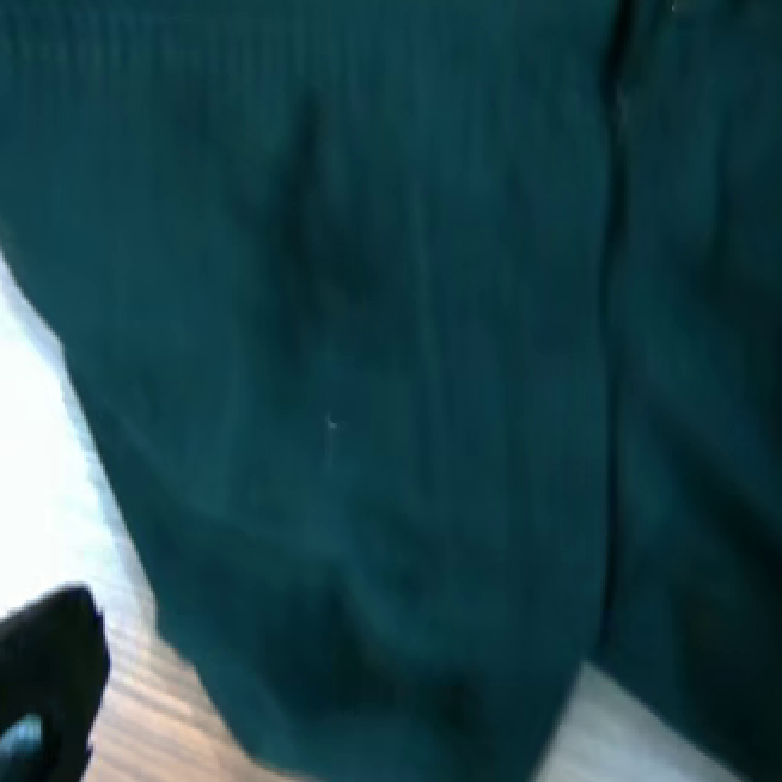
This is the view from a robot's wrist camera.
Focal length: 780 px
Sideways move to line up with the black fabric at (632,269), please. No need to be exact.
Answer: right by 41 mm
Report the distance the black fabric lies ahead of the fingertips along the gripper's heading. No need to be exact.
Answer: approximately 135 mm
